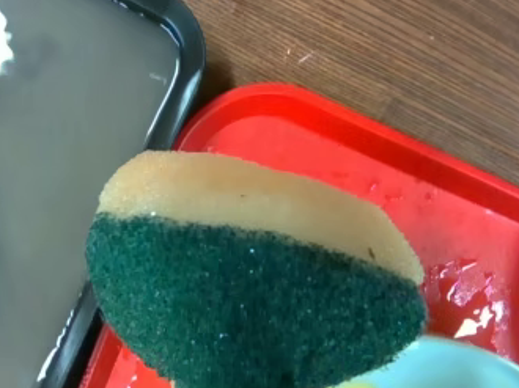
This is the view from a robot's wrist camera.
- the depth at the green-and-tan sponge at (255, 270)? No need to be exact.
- 8 centimeters.
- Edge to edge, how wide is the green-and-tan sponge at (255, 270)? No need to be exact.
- 5 centimeters.
